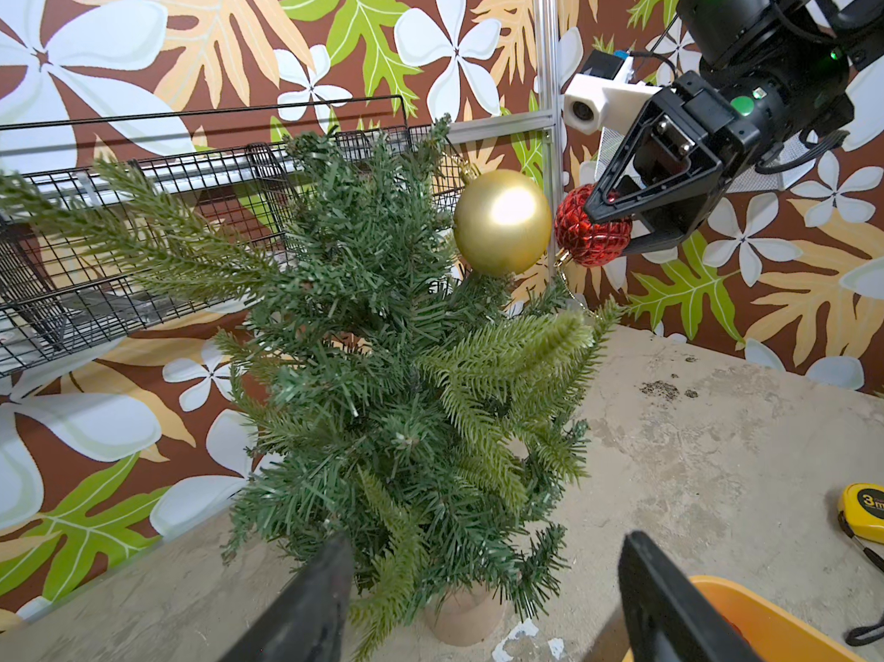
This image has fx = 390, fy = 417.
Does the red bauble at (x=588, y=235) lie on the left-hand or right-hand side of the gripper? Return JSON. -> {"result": "right"}
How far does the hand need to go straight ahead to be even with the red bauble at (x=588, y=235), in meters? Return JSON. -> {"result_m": 0.207}
